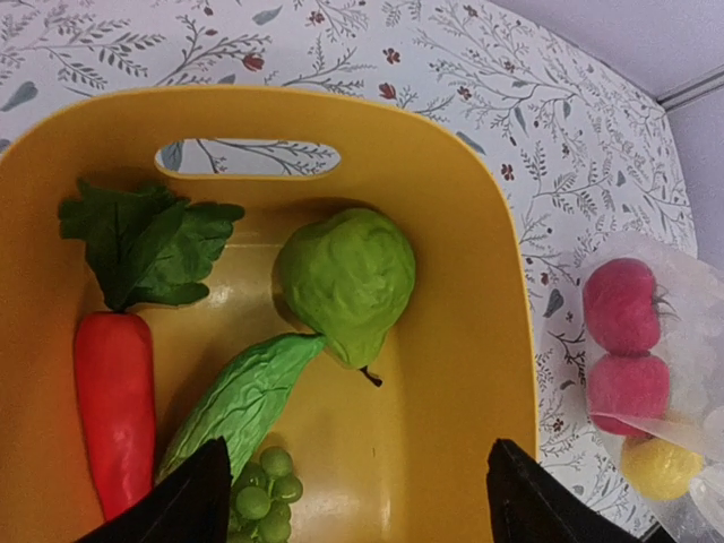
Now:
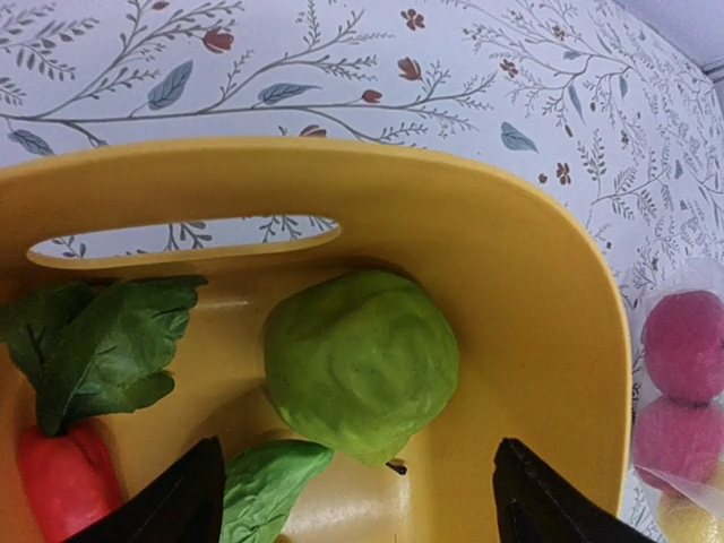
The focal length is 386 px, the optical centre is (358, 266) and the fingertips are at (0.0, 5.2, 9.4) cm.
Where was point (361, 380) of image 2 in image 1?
[348, 259]
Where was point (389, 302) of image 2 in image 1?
[369, 218]
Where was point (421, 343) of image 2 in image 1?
[388, 241]
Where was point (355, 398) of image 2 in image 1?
[343, 271]
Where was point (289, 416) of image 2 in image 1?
[297, 292]
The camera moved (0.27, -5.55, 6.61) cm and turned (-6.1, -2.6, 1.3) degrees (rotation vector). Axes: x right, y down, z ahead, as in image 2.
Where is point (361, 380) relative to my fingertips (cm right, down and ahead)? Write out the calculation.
Same point in image 1: (348, 259)
Lens distortion: small
Corrected for the turn = (348, 259) rotated by (6.1, 2.6, -1.3) degrees = (365, 218)
Disparity in y = 218 - 380 = -162 px
Pixels from centre = 218 - 266 = -48 px
Depth = (focal length * move down - pixels from centre * move ahead) / disparity = (386 * (-5.55) - (-48) * 6.61) / (-162) = (-2142.3 - (-317.28)) / (-162) = -1825.02 / (-162) = 11.3 cm
Right of the camera = (x - centre x) * depth / focal length = (361 - 358) * 11.3 / 386 = 0.1 cm
Down from the camera = (y - centre y) * depth / focal length = (380 - 266) * 11.3 / 386 = 3.3 cm
Offset = (right, down, depth) - fingertips = (0.1, 3.3, 11.3) - (0.0, 5.2, 9.4) = (0.1, -1.9, 1.9) cm
Between the fingers? no
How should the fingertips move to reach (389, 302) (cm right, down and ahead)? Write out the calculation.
Same point in image 1: (369, 218)
Lens distortion: small
Corrected for the turn = (369, 218) rotated by (6.1, 2.6, -1.3) degrees = (385, 175)
Disparity in y = 175 - 302 = -127 px
Pixels from centre = 175 - 266 = -91 px
Depth = (focal length * move down - pixels from centre * move ahead) / disparity = (386 * (-5.55) - (-91) * 6.61) / (-127) = (-2142.3 - (-601.51)) / (-127) = -1540.79 / (-127) = 12.1 cm
Right of the camera = (x - centre x) * depth / focal length = (389 - 358) * 12.1 / 386 = 1.0 cm
Down from the camera = (y - centre y) * depth / focal length = (302 - 266) * 12.1 / 386 = 1.1 cm
Offset = (right, down, depth) - fingertips = (1.0, 1.1, 12.1) - (0.0, 5.2, 9.4) = (1.0, -4.1, 2.7) cm
Between the fingers? no
